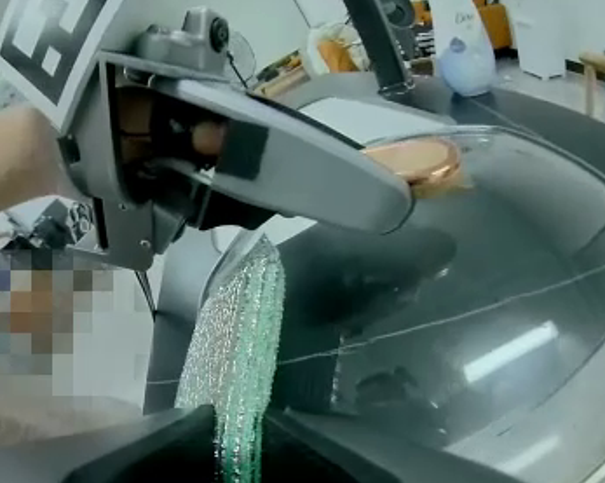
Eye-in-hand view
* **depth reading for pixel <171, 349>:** 19.7 cm.
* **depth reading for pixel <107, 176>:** 7.7 cm.
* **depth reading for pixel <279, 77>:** 328.5 cm.
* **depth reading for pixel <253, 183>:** 9.3 cm.
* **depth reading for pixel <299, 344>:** 15.7 cm.
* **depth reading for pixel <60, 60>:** 5.8 cm.
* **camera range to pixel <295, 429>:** 7.5 cm.
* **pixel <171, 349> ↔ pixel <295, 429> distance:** 16.9 cm.
